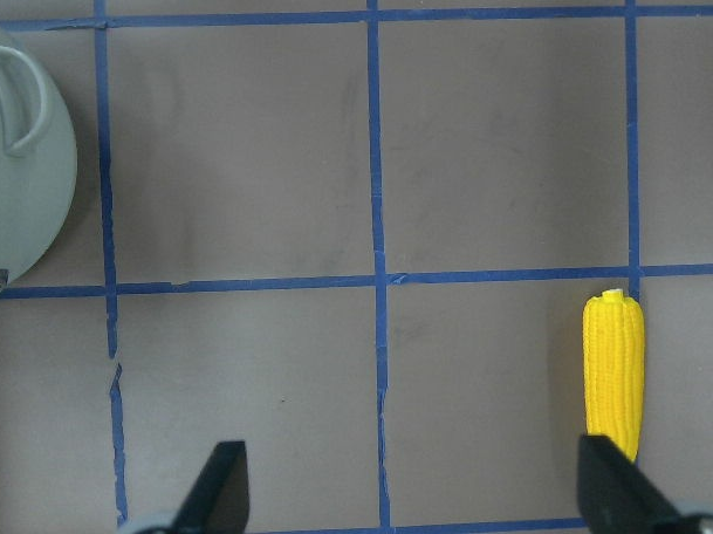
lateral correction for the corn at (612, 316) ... Right.
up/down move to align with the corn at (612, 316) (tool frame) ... Down: 3 cm.
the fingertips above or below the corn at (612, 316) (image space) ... Below.
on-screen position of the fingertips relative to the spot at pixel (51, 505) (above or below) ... Above.
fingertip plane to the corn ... 30 cm.
